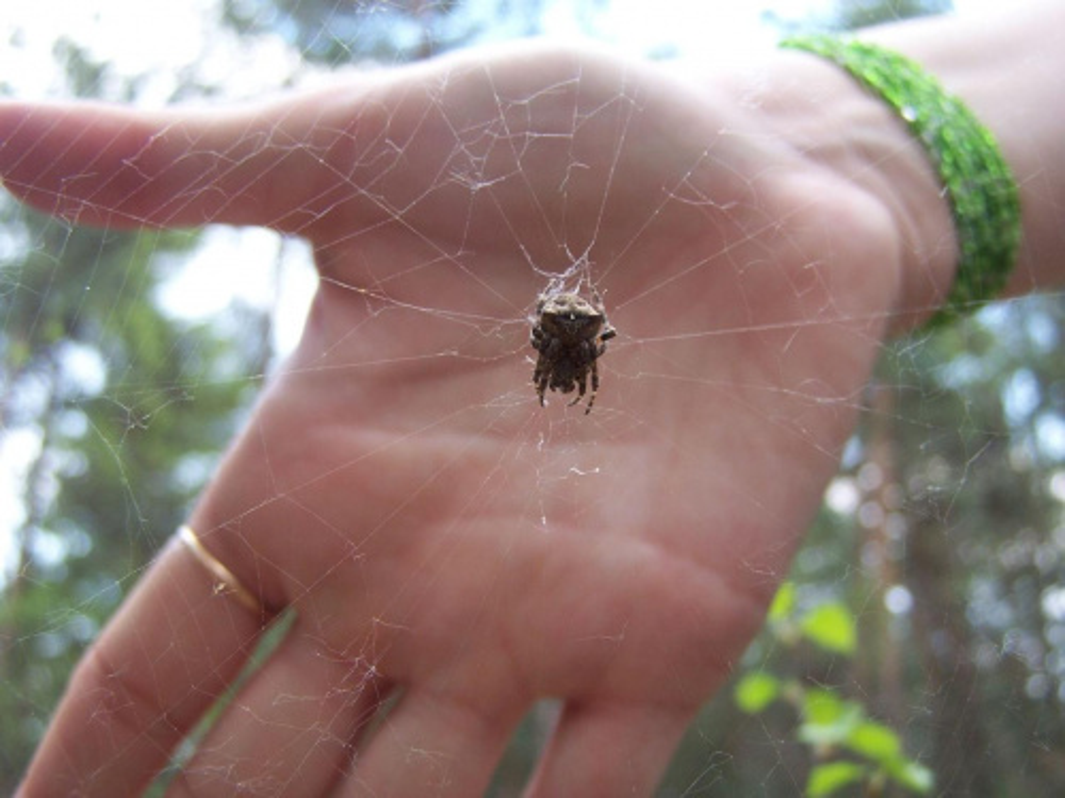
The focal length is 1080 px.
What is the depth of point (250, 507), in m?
0.168
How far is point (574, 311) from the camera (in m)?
0.193
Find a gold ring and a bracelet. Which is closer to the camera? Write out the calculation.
Gold ring: pixel (220, 571), depth ~ 16.7 cm
Bracelet: pixel (951, 160), depth ~ 20.4 cm
Comparison: 16.7 < 20.4
Closer to the camera: gold ring
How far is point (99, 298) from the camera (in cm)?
17.0
